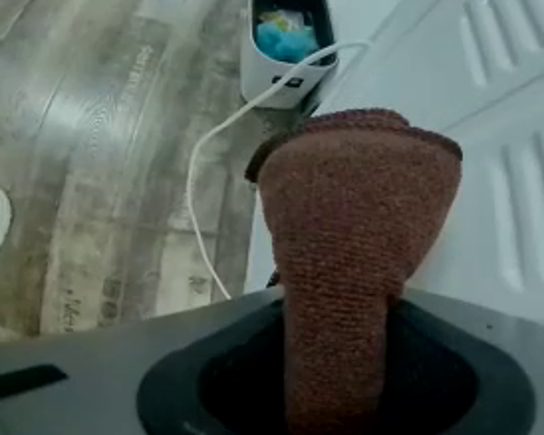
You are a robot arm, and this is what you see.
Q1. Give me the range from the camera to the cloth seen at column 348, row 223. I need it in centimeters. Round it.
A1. I'd estimate 8 centimetres.

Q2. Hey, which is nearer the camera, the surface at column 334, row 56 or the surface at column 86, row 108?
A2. I'd say the surface at column 334, row 56.

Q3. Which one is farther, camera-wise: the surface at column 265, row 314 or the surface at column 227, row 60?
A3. The surface at column 227, row 60 is the more distant one.

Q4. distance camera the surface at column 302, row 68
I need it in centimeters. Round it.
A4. Roughly 47 centimetres from the viewpoint.

